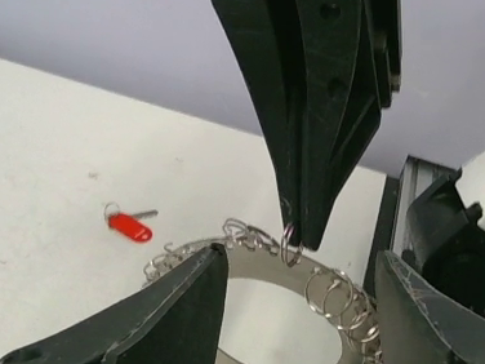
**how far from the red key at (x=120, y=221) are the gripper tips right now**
402 millimetres

